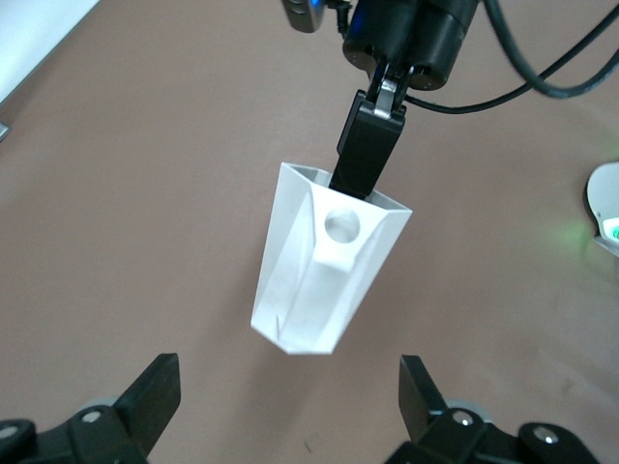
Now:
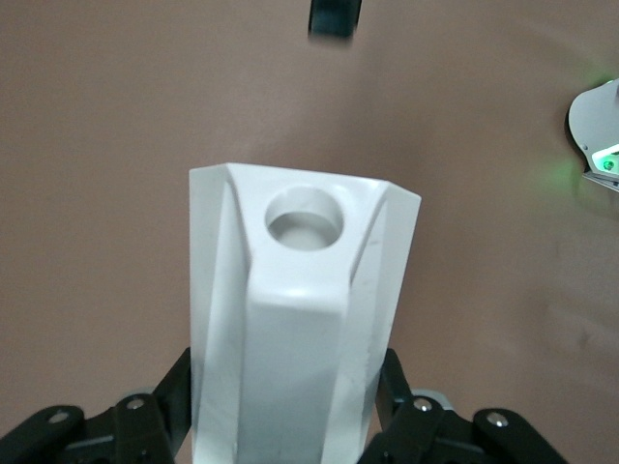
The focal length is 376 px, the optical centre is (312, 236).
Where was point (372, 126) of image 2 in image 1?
[408, 162]
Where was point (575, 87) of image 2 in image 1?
[599, 158]
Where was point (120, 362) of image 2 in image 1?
[161, 322]
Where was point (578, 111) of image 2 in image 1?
[598, 181]
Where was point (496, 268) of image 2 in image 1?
[496, 306]
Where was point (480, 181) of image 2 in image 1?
[495, 227]
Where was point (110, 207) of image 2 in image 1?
[177, 192]
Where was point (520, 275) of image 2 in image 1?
[517, 317]
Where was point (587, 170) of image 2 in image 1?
[597, 235]
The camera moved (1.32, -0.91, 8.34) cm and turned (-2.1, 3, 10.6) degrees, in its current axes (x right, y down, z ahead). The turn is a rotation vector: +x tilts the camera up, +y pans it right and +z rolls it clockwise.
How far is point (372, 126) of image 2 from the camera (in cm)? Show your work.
Same point in image 1: (408, 162)
Lens distortion: small
With the camera's turn undone = (408, 162) rotated by (2.1, -3, -10.6) degrees = (372, 134)
Shift in y = 134 - 126 = 8 px, too small to triangulate
Depth by eye ≈ 59.7 cm
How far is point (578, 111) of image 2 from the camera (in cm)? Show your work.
Same point in image 1: (598, 181)
Lens distortion: small
With the camera's turn undone = (598, 181) rotated by (2.1, -3, -10.6) degrees = (555, 121)
Shift in x = 555 - 578 = -23 px
Pixels from centre = 555 - 312 = 243 px
Depth = (focal length · move right - pixels from centre · move ahead) / shift = (376 · 1.32 - 243 · 8.34) / (-23) = (496.32 - 2026.62) / (-23) = -1530.3 / (-23) = 66.5 cm
